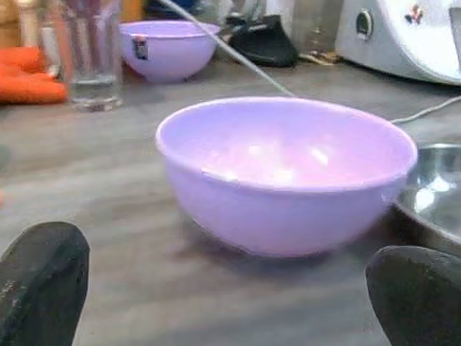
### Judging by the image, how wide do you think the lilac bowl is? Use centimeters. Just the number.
11.7

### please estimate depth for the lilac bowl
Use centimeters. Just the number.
30.7

